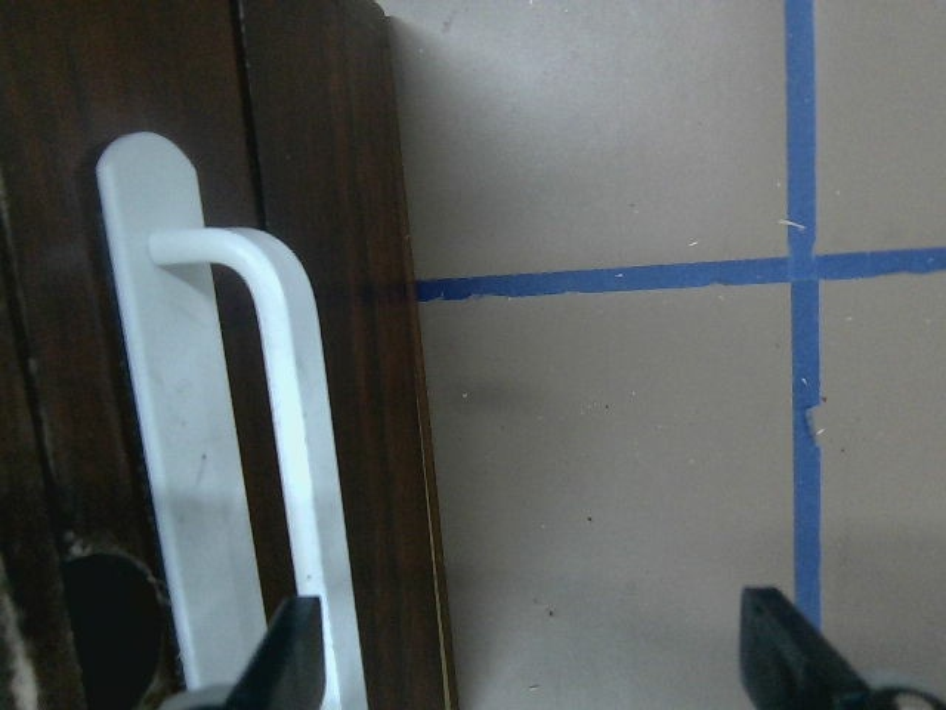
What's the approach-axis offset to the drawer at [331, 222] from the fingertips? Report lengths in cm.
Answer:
About 8.1 cm.
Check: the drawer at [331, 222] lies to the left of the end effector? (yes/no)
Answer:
Yes.
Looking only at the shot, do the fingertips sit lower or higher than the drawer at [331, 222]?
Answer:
Lower.
